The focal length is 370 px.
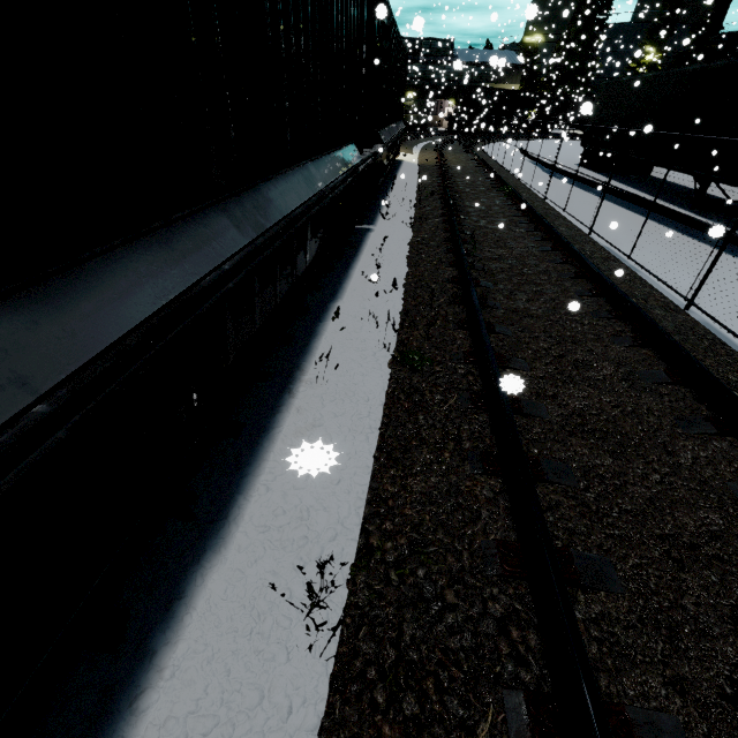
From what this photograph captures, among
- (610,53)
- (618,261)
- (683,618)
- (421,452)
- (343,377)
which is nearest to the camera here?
(683,618)

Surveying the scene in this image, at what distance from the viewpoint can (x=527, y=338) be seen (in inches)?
174

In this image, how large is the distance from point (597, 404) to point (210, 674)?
3558mm

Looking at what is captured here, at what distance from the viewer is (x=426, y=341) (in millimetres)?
4316

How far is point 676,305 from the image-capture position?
5695 millimetres

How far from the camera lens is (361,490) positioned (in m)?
2.66

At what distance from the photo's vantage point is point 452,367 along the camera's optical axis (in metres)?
3.84

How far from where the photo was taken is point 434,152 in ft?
73.1

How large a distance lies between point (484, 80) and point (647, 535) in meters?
65.9

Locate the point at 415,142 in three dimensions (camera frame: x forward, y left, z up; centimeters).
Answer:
(2961, -375, 1818)

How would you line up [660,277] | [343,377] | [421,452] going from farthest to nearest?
[660,277]
[343,377]
[421,452]

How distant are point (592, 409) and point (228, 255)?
3.30 metres

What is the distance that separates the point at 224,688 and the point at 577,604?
6.07ft

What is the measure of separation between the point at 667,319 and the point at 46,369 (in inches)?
254

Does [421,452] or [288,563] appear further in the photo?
[421,452]

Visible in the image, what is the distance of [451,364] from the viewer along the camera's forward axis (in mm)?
3879

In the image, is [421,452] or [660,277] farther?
[660,277]

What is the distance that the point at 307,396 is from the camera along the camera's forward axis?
3.35 m

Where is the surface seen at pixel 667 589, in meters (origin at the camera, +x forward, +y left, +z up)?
(2.13, -1.72, -1.27)

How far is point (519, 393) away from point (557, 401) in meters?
0.35

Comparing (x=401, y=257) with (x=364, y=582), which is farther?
(x=401, y=257)

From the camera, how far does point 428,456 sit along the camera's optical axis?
2900mm

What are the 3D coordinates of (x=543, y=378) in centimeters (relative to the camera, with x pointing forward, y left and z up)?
(377, -178, -10)
